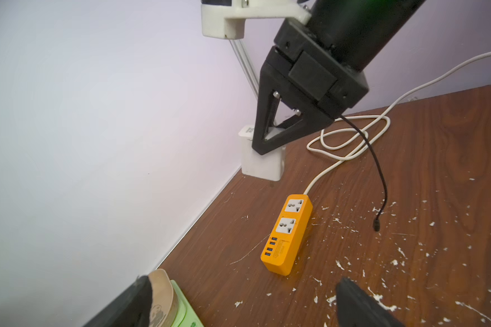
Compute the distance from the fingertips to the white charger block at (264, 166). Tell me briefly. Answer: 133 millimetres.
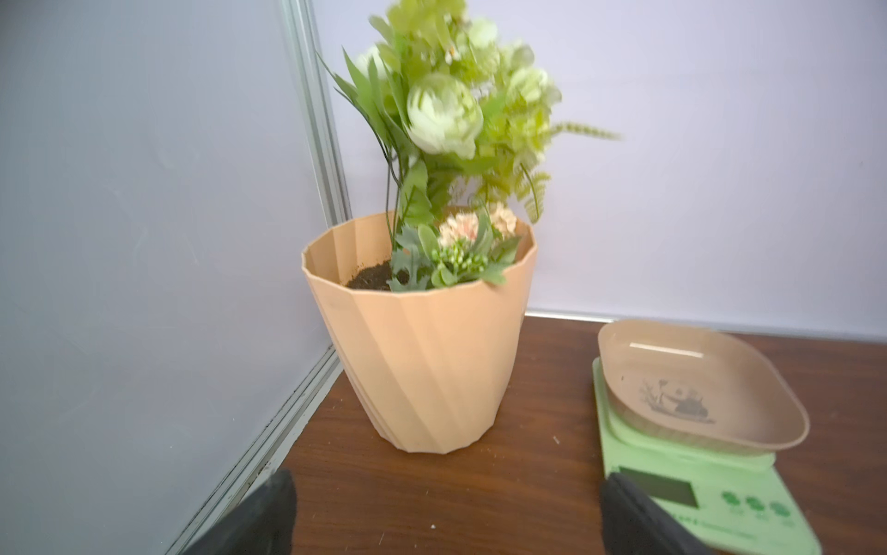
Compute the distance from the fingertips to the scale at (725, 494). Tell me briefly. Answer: 276 millimetres.
